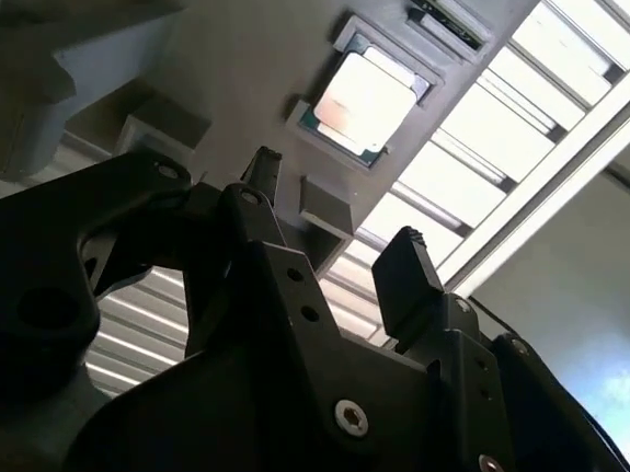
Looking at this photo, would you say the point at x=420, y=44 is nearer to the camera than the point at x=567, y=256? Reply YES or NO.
YES
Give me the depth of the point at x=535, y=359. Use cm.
10.7 cm
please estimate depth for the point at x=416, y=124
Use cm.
23.6 cm
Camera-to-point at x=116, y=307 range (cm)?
31.8 cm
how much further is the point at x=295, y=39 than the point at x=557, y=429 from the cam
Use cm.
12.3 cm
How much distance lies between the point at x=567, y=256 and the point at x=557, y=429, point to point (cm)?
144.6 cm
